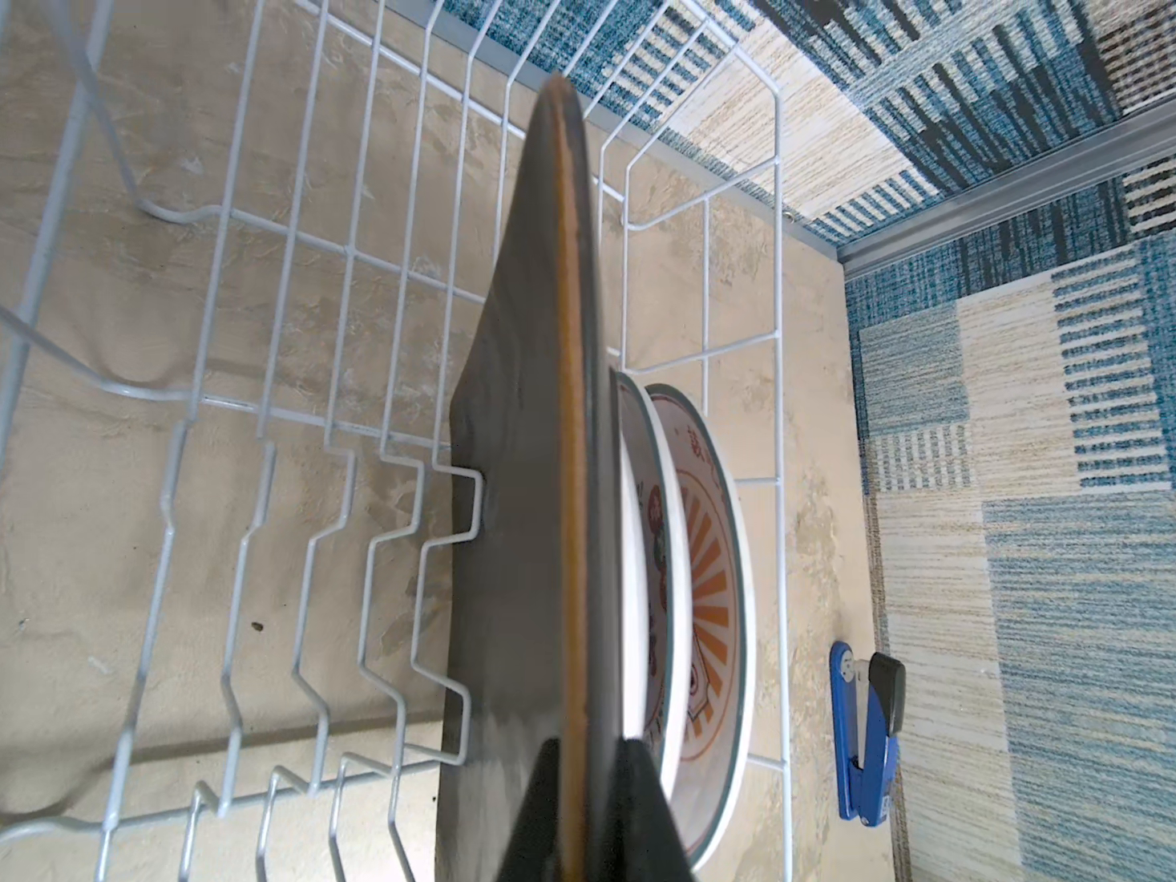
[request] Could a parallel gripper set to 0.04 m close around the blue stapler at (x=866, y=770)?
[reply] No
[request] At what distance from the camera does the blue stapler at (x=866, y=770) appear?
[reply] Approximately 51.2 cm.
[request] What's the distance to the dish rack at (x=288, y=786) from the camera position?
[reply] The dish rack at (x=288, y=786) sits about 24.1 cm away.
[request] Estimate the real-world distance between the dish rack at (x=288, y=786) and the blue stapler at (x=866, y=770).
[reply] Just about 49.7 cm.
